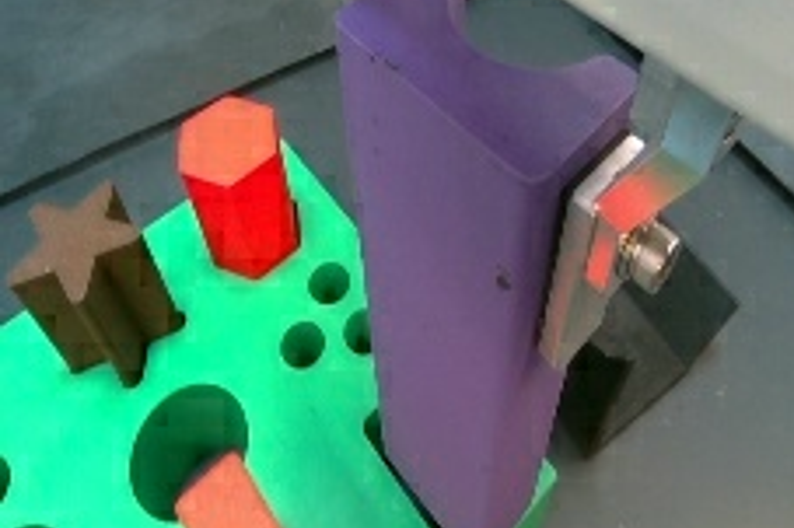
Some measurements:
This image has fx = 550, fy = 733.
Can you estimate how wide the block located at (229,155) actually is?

roughly 46 millimetres

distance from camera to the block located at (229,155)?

roughly 258 millimetres

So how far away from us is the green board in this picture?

roughly 267 millimetres

